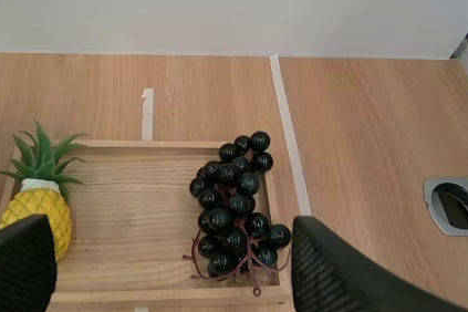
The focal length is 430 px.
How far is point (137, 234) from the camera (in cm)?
40.1
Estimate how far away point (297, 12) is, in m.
0.512
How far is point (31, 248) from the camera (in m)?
0.102
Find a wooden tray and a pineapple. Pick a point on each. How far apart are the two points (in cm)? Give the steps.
Wooden tray: at (135, 211), depth ≈ 41.4 cm
Pineapple: at (42, 195), depth ≈ 35.9 cm
Difference across the image ≈ 7.2 cm
Depth difference = 41.4 - 35.9 = 5.5 cm
Straight-line distance = √(difference across the image² + depth difference²) = √(7.2² + 5.5²) = 9.1 cm
